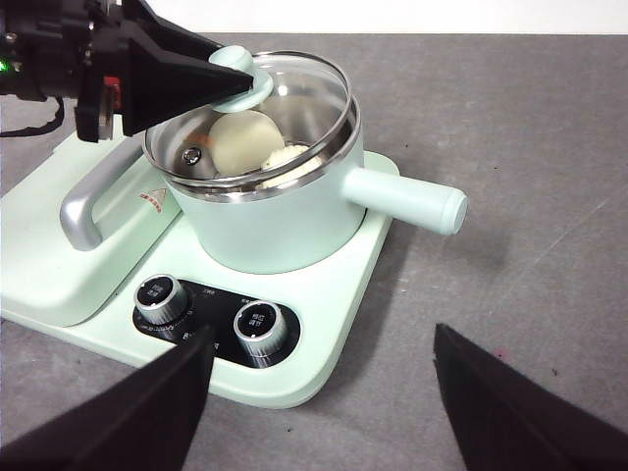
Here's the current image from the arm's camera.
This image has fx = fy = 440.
Am I to the right of the pot at 278,218, meaning I should slide left? -> yes
Am I to the right of the smooth cream-white block bun at 245,137, meaning I should slide left? -> yes
Find the distance between the pot at 278,218 and the camera. -> The pot at 278,218 sits about 11.8 in away.
In the wrist cam view, is the smooth cream-white block bun at 245,137 up or down from where the gripper points, and by how much? -> Around 0.6 in up, I think.
